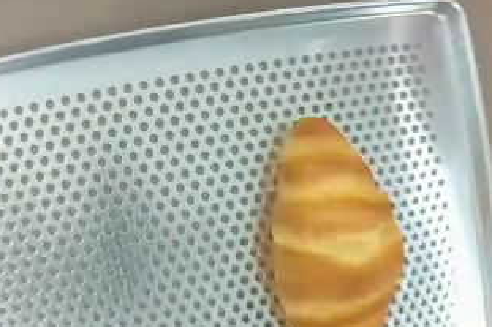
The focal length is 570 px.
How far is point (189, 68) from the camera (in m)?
0.290
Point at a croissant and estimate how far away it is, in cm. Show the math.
Location: (336, 256)
Edges: (270, 257), (402, 253)
Size in the image = sqrt((402 - 270)^2 + (257 - 253)^2) = 132 px
Actual size: about 6.6 cm
Distance from the camera = focal length * actual size / size in the image = 570 * 6.6 / 132 = 28.5 cm
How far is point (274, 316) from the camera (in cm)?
31.2
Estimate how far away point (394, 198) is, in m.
0.325
